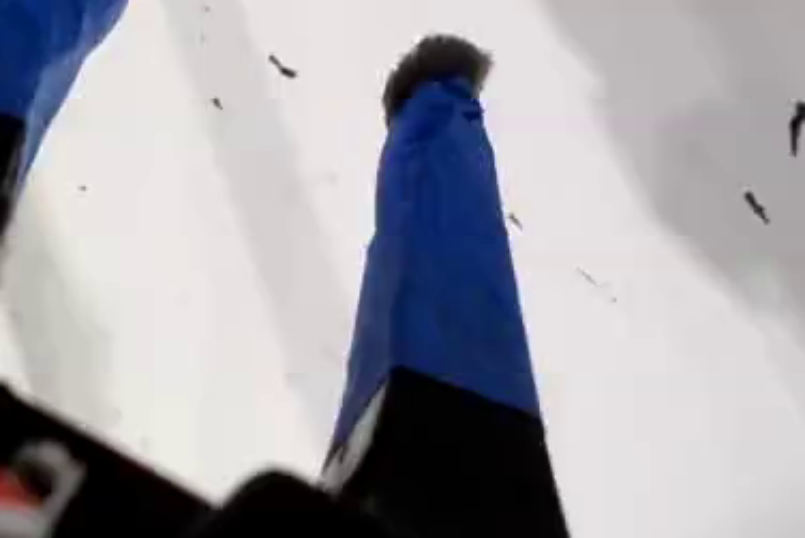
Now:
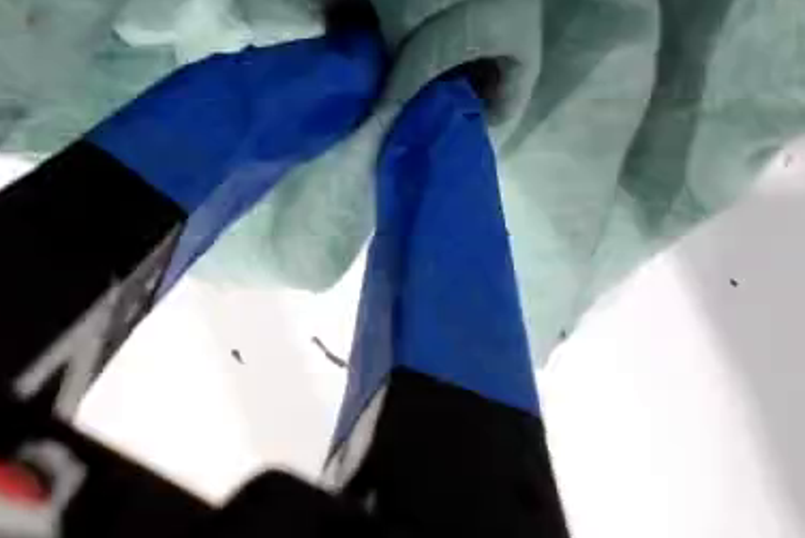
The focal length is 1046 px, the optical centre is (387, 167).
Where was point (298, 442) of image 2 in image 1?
[277, 250]
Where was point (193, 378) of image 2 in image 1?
[191, 205]
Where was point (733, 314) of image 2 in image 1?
out of view
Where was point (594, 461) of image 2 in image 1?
[524, 171]
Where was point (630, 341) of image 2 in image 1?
[533, 0]
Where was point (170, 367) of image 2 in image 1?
[172, 198]
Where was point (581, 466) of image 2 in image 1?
[514, 181]
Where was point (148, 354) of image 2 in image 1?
[155, 190]
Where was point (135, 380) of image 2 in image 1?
[148, 226]
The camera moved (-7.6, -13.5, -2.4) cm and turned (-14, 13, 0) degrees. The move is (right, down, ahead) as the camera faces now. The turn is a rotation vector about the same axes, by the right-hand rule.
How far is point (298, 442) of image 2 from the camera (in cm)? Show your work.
In image 1: (277, 250)
Lens distortion: small
With the camera's turn undone = (277, 250) rotated by (14, -13, 0) degrees = (23, -11)
Parallax in y = -11 − 442 = -453 px
Pixels from centre = -11 − 167 = -178 px
Depth = (focal length × move down − pixels from centre × move ahead) ÷ parallax = (1046 × (-13.5) − (-178) × (-2.4)) ÷ (-453) = (-14121 − 427.2) ÷ (-453) = -14548.2 ÷ (-453) = 32.1 cm
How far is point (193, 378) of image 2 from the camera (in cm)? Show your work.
In image 1: (191, 205)
Lens distortion: small
With the camera's turn undone = (191, 205) rotated by (14, -13, 0) degrees = (-79, -62)
Parallax in y = -62 − 378 = -440 px
Pixels from centre = -62 − 167 = -229 px
Depth = (focal length × move down − pixels from centre × move ahead) ÷ parallax = (1046 × (-13.5) − (-229) × (-2.4)) ÷ (-440) = (-14121 − 549.6) ÷ (-440) = -14670.6 ÷ (-440) = 33.3 cm
